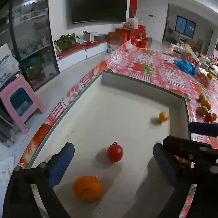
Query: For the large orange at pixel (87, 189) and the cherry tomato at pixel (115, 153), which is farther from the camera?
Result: cherry tomato
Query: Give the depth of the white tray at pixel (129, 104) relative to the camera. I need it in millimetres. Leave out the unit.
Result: 218
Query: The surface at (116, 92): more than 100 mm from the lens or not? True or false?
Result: true
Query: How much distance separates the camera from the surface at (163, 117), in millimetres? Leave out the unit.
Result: 181
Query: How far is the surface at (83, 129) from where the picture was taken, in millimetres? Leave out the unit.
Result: 175
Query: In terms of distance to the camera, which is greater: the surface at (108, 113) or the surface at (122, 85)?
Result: surface at (122, 85)
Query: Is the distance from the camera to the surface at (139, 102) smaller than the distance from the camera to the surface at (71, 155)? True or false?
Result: false
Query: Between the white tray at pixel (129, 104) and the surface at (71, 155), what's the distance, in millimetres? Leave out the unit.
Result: 158
